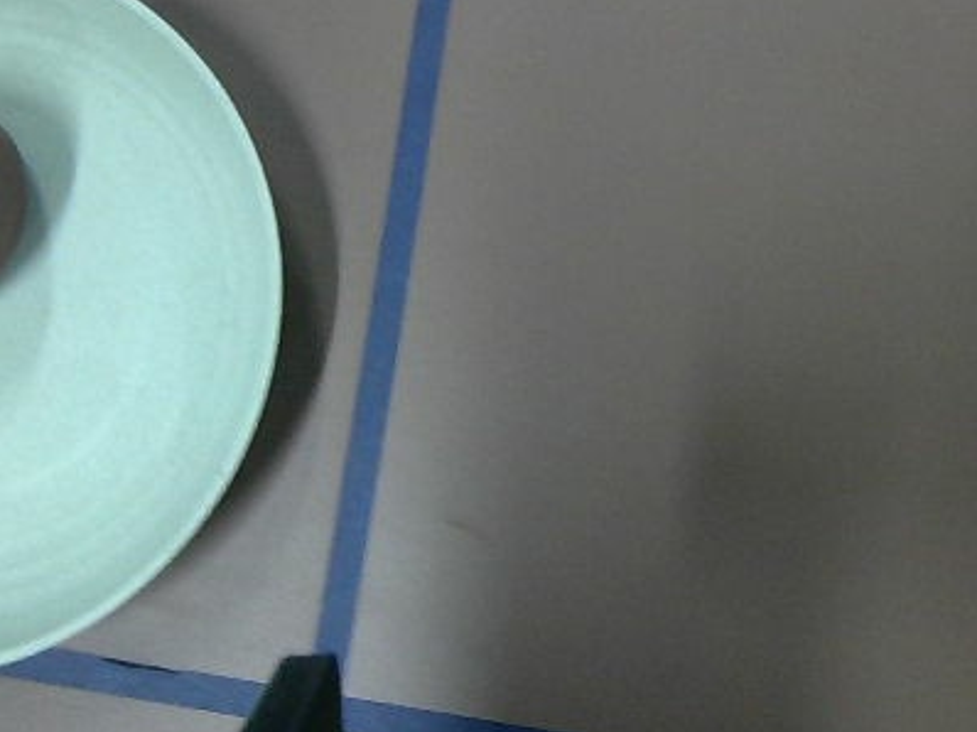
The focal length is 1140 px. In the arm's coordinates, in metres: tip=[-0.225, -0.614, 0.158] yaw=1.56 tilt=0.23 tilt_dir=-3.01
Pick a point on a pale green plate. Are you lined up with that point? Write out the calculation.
Pale green plate: at (15, 455)
Going straight down, the gripper lands at: (658, 545)
Offset right in the picture ≈ -0.182 m
Offset up in the picture ≈ 0.027 m
Picture right, in the arm's axes = (cos(yaw), sin(yaw)) = (cos(1.56), sin(1.56)) = (0.011, 1.000)
Picture up, in the arm's axes = (-sin(yaw), cos(yaw)) = (-1.000, 0.011)
Move = offset right × picture right + offset up × picture up = -0.182 × (0.011, 1.000) + 0.027 × (-1.000, 0.011) = (-0.029, -0.182) m
New position = tip + move = (-0.225, -0.614) + (-0.029, -0.182) = (-0.254, -0.796) m
Length of the move = √((-0.029)² + (-0.182)²) = 0.184 m
Lined up (within 0.02 m)? 0.184 ≥ 0.02, so no
